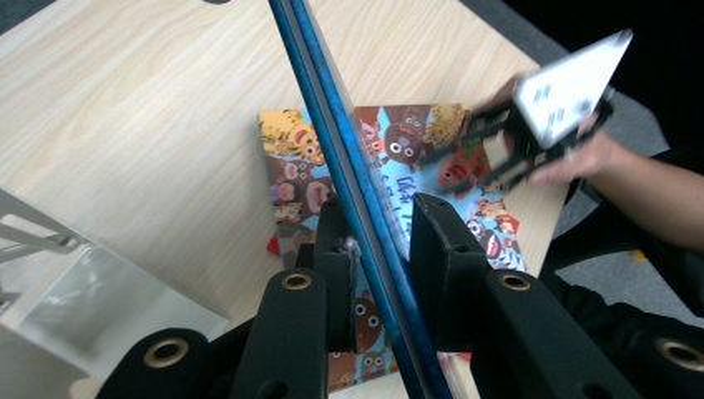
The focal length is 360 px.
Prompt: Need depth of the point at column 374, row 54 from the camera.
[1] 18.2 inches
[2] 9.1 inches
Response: 1

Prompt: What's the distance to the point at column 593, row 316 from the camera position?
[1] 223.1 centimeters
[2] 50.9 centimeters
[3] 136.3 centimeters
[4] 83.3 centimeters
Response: 2

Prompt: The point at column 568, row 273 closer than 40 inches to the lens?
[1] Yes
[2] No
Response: 2

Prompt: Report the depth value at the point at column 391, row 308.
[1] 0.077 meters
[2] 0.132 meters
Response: 1

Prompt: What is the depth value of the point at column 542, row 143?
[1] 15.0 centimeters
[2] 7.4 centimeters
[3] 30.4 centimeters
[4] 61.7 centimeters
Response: 3

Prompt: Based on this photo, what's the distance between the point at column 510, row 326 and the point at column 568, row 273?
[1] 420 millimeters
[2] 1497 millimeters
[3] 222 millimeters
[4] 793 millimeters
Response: 2

